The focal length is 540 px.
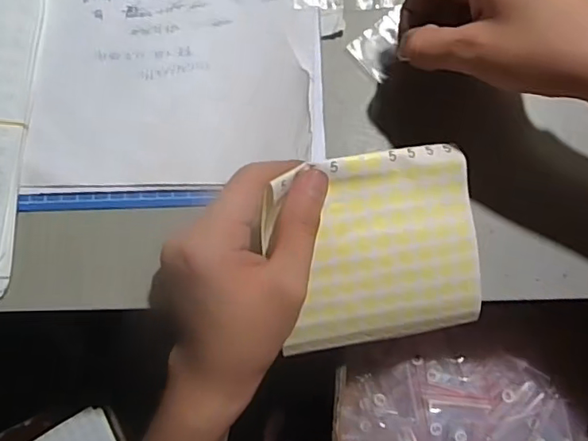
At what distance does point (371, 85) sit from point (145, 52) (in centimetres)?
14.8

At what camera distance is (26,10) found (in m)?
0.346

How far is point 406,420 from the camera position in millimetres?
446

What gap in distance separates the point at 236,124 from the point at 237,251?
0.105 meters

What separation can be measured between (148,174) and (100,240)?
0.166ft

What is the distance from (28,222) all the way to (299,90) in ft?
0.616

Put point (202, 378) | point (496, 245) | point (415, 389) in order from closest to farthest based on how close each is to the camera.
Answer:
1. point (202, 378)
2. point (496, 245)
3. point (415, 389)

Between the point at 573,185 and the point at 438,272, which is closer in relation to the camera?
the point at 438,272

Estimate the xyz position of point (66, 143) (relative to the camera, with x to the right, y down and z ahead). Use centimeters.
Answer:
(-14.4, -4.9, 33.9)

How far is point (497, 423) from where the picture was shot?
0.447 meters

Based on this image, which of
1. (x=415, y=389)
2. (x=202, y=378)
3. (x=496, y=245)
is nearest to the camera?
(x=202, y=378)

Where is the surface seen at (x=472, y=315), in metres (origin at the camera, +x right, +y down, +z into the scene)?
(0.111, 0.059, 0.335)

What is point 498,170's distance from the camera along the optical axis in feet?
1.271

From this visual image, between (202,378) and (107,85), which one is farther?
(107,85)

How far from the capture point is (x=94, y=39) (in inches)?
13.65

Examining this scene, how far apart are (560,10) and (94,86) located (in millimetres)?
270

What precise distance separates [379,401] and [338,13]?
310 millimetres

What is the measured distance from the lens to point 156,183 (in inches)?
13.40

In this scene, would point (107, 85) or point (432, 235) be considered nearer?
point (432, 235)

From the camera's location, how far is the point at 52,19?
1.140 feet

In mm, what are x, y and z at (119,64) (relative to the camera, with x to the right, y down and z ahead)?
(-113, -101, 346)

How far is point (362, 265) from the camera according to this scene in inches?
12.09

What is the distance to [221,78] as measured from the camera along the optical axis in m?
0.345
